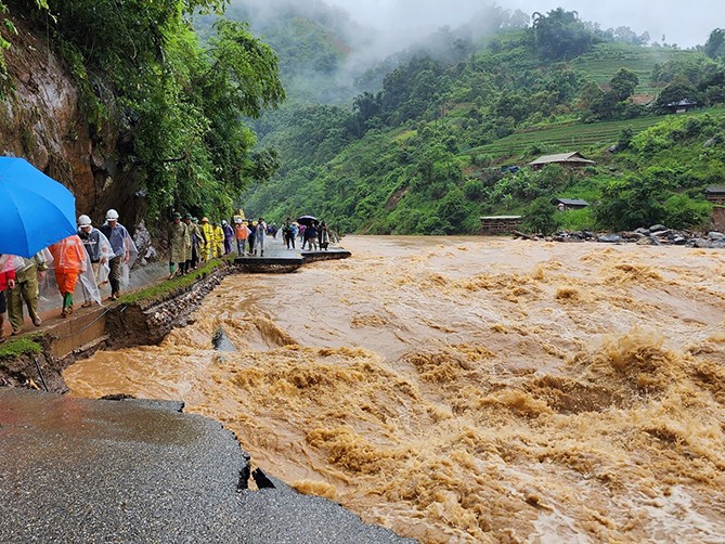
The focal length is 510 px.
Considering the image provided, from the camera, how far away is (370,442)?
5377 mm

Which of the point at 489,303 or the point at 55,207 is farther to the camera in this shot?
the point at 489,303

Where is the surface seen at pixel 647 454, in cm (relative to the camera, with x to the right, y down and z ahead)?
(290, 187, 535)

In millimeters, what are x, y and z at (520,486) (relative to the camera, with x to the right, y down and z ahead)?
(1381, 1875, 4537)

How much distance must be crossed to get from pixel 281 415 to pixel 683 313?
9.96 meters

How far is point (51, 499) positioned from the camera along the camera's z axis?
9.26 feet

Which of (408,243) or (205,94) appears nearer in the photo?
(205,94)

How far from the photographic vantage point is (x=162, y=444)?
373cm

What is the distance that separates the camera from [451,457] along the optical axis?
491 centimetres

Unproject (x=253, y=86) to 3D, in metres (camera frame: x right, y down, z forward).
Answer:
(-3.57, -6.05, 16.46)

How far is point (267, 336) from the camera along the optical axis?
9928mm

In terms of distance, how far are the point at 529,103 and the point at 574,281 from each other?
223 feet

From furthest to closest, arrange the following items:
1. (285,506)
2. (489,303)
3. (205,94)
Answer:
(205,94) > (489,303) > (285,506)

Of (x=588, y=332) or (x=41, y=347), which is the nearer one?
(x=41, y=347)

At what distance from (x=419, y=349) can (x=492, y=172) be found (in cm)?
5123

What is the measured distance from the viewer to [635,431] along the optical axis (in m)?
5.81

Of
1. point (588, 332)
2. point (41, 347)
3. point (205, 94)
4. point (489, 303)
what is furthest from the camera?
point (205, 94)

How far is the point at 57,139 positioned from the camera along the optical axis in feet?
28.4

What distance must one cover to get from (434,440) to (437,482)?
1.12 metres

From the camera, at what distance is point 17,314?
6.51 meters

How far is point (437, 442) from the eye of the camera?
214 inches

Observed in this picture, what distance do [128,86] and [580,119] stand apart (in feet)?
219

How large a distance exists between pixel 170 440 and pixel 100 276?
231 inches
